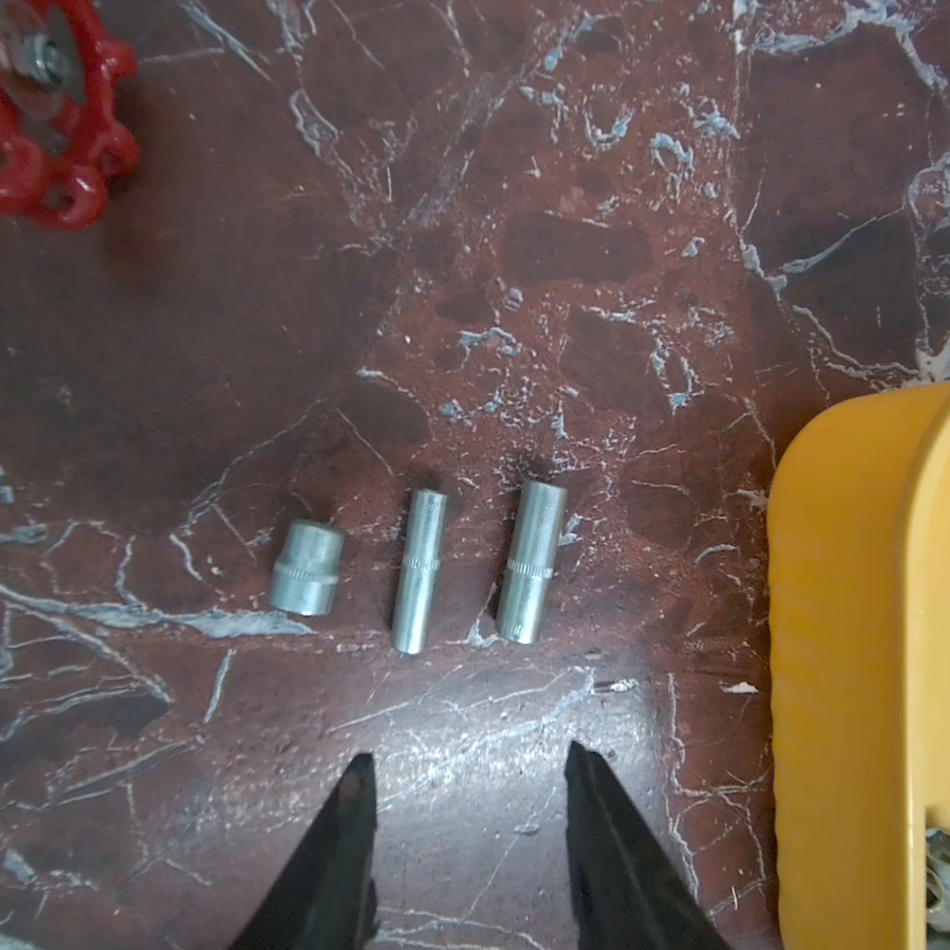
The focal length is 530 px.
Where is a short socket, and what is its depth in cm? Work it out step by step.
Position in the image: (304, 582)
Edge pixels: (276, 562), (337, 574)
Size in pixels = sqrt((337 - 276)^2 + (574 - 562)^2) = 62 px
True size: about 1.7 cm
Depth = focal length * true size / size in pixels = 530 * 1.7 / 62 = 14.5 cm
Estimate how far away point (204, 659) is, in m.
0.159
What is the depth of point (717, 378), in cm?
19.2
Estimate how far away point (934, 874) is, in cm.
21.2
